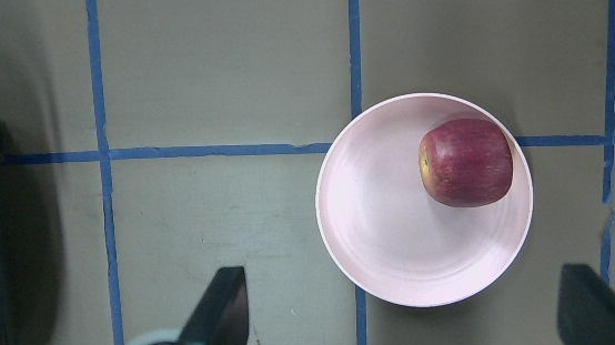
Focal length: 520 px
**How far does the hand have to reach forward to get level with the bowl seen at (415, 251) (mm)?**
322

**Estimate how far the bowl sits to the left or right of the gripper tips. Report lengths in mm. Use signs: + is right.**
30

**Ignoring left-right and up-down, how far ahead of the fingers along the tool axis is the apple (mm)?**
260

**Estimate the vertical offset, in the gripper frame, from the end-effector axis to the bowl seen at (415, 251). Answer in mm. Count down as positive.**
123

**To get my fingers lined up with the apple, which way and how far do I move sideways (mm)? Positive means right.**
63

